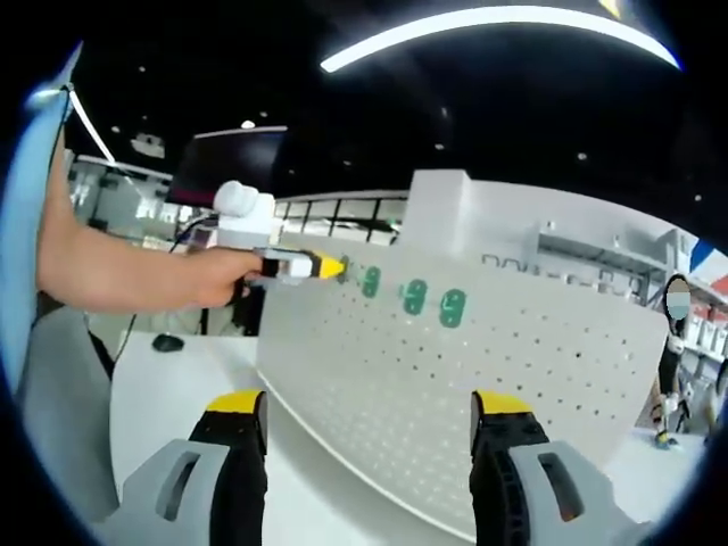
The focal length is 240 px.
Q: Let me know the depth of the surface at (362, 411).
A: 32.6 centimetres
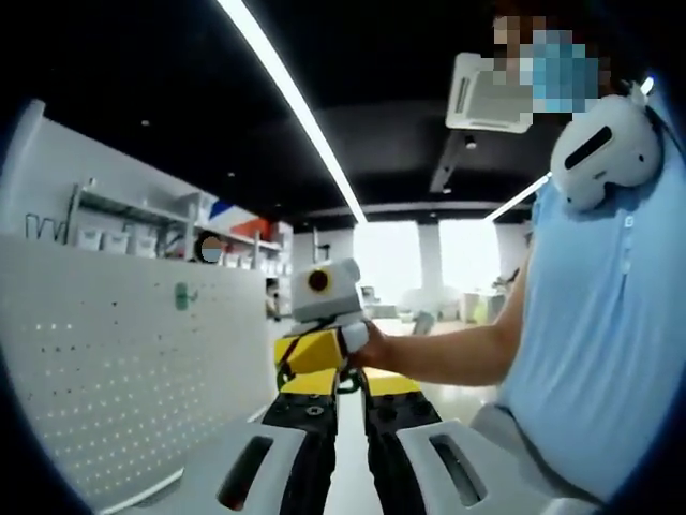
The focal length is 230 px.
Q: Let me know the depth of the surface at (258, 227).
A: 444.0 centimetres
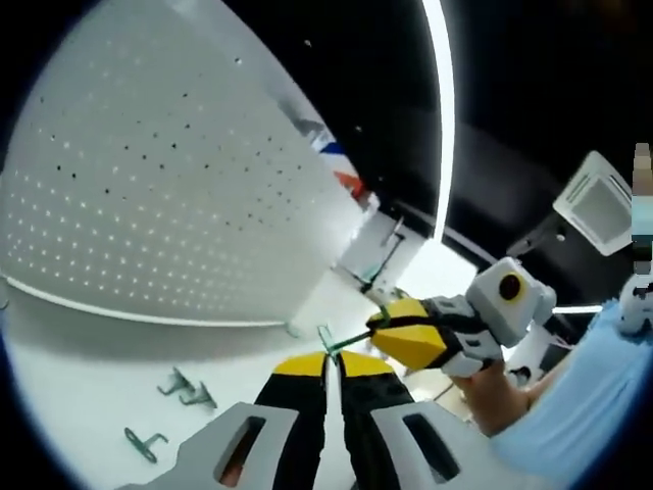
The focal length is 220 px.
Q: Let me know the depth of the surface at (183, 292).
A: 27.8 centimetres
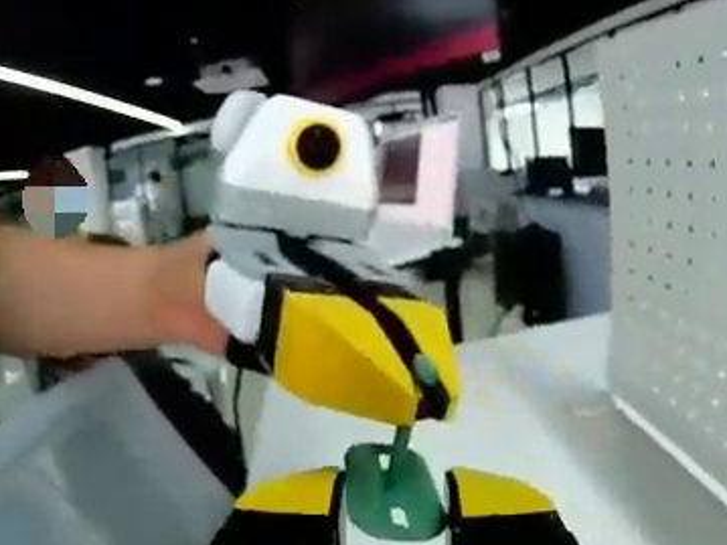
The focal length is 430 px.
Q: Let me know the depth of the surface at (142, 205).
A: 508.3 centimetres
